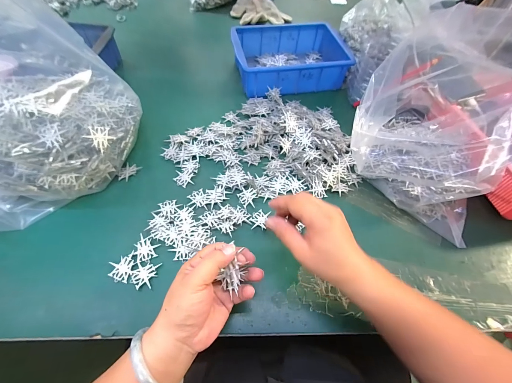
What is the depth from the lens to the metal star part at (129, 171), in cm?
40.9
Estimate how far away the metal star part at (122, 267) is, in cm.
32.1
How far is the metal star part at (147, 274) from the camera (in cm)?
32.0
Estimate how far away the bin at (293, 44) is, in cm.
55.4
